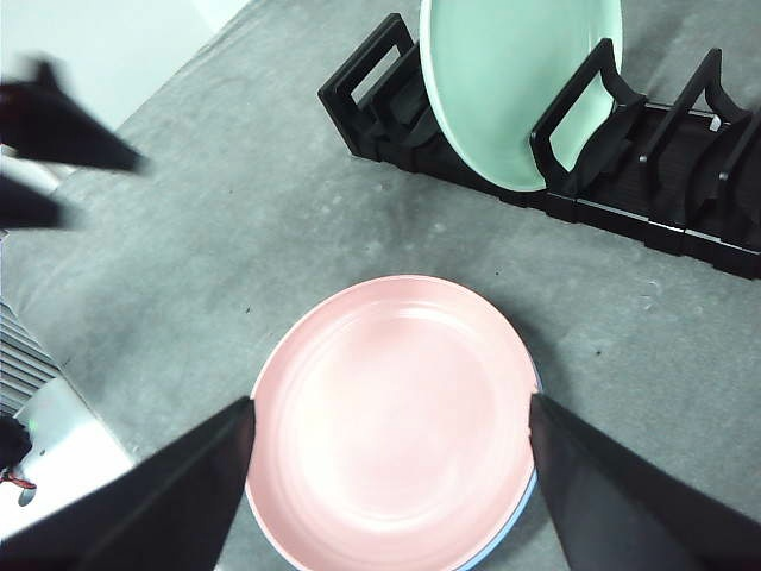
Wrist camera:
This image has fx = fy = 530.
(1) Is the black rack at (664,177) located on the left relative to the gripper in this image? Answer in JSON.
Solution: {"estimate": false}
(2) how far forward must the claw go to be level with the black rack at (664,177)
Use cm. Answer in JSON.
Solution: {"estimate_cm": 26}
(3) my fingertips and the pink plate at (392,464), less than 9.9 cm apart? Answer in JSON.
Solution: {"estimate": false}
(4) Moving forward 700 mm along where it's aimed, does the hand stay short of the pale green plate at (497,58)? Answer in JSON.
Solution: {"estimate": false}
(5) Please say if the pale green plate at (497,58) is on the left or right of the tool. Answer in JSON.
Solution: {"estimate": "right"}
